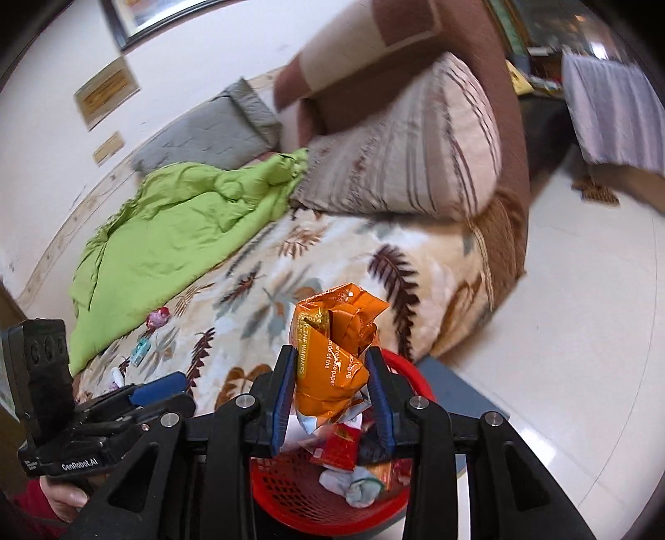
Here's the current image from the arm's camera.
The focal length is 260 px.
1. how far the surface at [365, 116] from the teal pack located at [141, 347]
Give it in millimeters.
about 911 millimeters
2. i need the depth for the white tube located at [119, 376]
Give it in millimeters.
about 468 millimeters
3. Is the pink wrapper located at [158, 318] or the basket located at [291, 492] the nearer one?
the basket
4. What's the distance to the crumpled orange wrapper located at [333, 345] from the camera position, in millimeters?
about 114 millimeters
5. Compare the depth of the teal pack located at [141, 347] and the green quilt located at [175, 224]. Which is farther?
the green quilt
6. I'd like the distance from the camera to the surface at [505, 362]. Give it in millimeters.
about 545 millimeters
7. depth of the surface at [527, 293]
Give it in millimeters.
about 645 millimeters
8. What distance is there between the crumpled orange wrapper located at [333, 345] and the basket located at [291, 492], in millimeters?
about 237 millimeters
